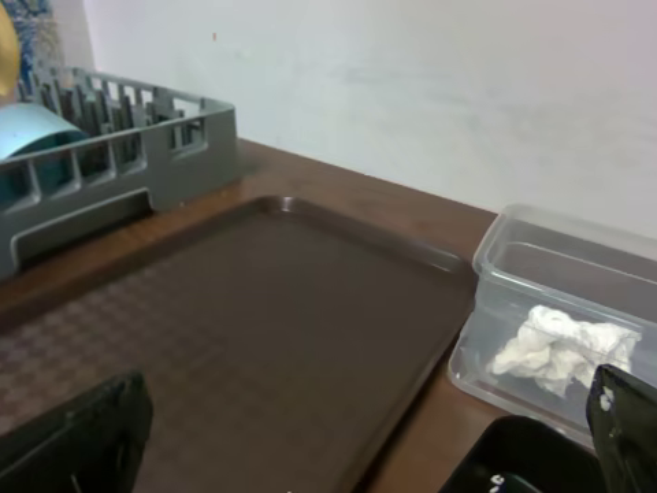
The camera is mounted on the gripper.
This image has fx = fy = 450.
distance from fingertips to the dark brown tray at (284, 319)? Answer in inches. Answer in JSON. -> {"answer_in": 11.4}
